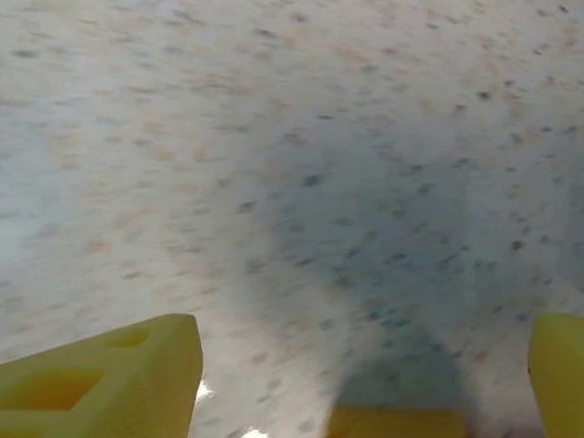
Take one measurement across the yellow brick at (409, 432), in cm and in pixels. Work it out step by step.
Physical size ≈ 3.4 cm
Endpoints: (326, 432), (468, 432)
Apparent size = 468 − 326 = 142 px
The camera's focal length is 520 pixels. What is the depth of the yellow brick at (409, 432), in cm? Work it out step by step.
Depth = focal length × physical size ÷ apparent size = 520 × 3.4 ÷ 142 = 12.5 cm
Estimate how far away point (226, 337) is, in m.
0.133
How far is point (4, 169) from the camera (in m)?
0.144
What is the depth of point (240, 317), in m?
0.133
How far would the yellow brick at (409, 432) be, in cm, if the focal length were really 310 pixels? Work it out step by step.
Depth = focal length × physical size ÷ apparent size = 310 × 3.4 ÷ 142 = 7.4 cm
